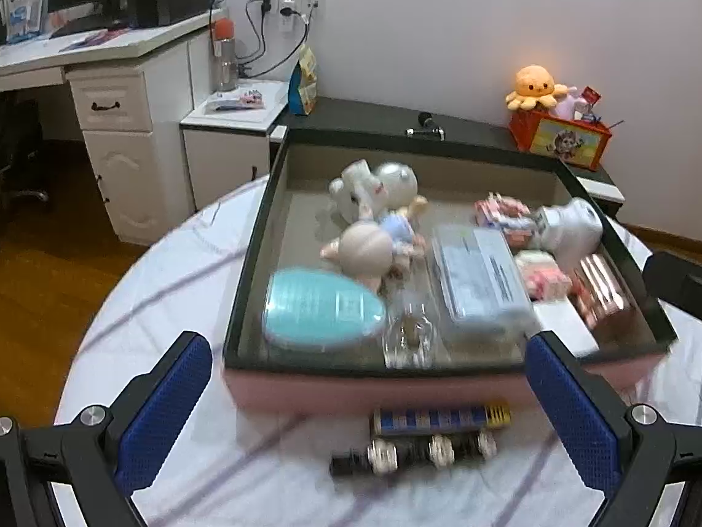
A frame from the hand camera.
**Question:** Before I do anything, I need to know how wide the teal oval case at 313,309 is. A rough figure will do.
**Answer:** 7 cm

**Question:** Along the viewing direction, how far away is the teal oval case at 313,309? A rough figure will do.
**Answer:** 21 cm

